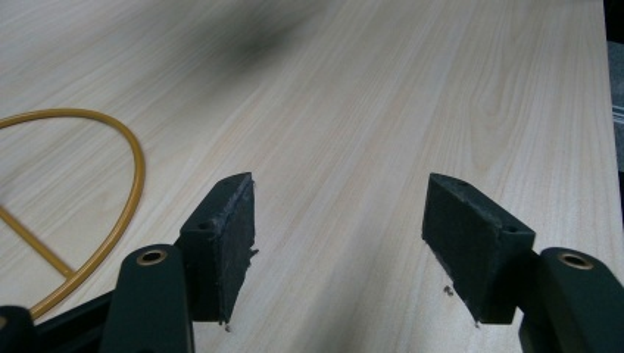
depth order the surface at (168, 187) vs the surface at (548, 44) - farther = surface at (548, 44)
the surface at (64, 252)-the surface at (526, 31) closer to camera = surface at (64, 252)
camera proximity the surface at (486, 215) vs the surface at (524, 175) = surface at (486, 215)
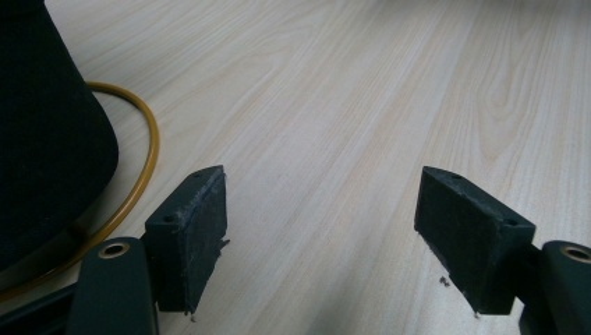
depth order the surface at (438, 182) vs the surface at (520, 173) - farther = surface at (520, 173)
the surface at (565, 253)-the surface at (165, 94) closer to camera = surface at (565, 253)
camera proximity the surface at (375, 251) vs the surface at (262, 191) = surface at (375, 251)
